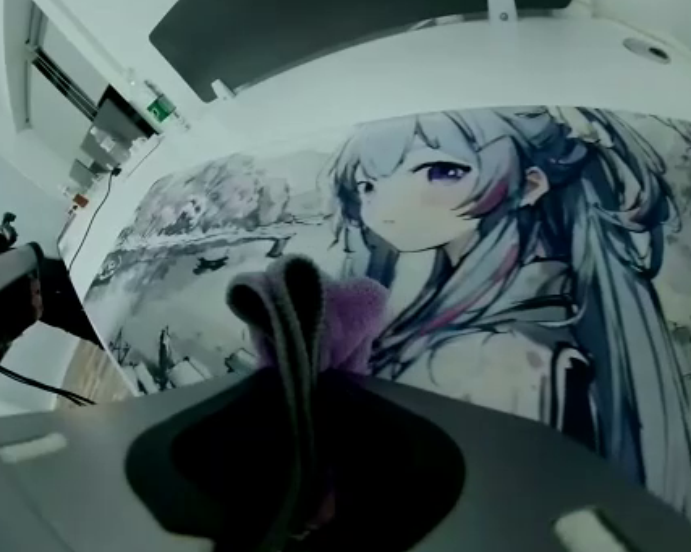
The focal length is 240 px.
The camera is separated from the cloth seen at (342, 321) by 110 millimetres.
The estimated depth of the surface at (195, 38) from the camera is 313 millimetres.
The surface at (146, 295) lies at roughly 218 millimetres from the camera.
